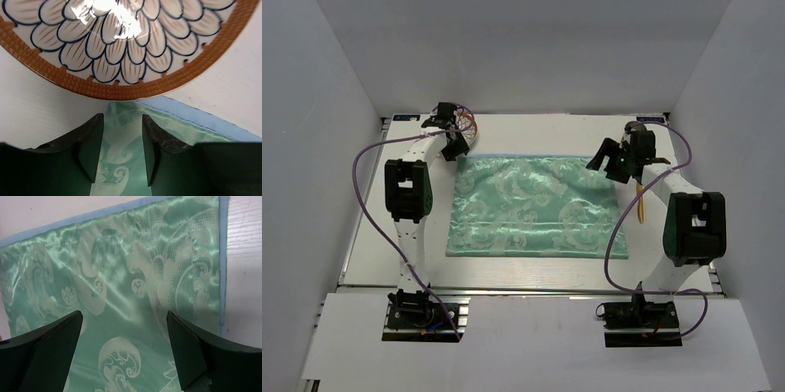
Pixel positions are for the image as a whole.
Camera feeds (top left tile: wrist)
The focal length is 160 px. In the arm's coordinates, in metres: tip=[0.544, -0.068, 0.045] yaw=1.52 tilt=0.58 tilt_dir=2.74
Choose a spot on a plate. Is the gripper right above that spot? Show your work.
Plate: at (122, 45)
Where the gripper would land: (118, 108)
Error right in the picture: about 0.004 m
Error up in the picture: about 0.064 m
Picture right, in the arm's axes = (cos(yaw), sin(yaw)) = (cos(1.52), sin(1.52)) = (0.051, 0.999)
Picture up, in the arm's axes = (-sin(yaw), cos(yaw)) = (-0.999, 0.051)
Move = error right * picture right + error up * picture up = 0.004 * (0.051, 0.999) + 0.064 * (-0.999, 0.051) = (-0.064, 0.007) m
Target = tip + move = (0.544, -0.068) + (-0.064, 0.007) = (0.480, -0.061) m
Distance to move = sqrt((-0.064)^2 + 0.007^2) = 0.064 m
Lined up (within 0.02 m)? 0.064 >= 0.02, so no
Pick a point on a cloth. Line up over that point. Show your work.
Cloth: at (122, 163)
Where the gripper would land: (118, 108)
Error right in the picture: about 0.005 m
Error up in the picture: about -0.078 m
Picture right, in the arm's axes = (cos(yaw), sin(yaw)) = (cos(1.52), sin(1.52)) = (0.051, 0.999)
Picture up, in the arm's axes = (-sin(yaw), cos(yaw)) = (-0.999, 0.051)
Move = error right * picture right + error up * picture up = 0.005 * (0.051, 0.999) + (-0.078) * (-0.999, 0.051) = (0.078, 0.001) m
Target = tip + move = (0.544, -0.068) + (0.078, 0.001) = (0.622, -0.067) m
Distance to move = sqrt(0.078^2 + 0.001^2) = 0.078 m
Lined up to begin with (within 0.02 m)? 0.078 >= 0.02, so no
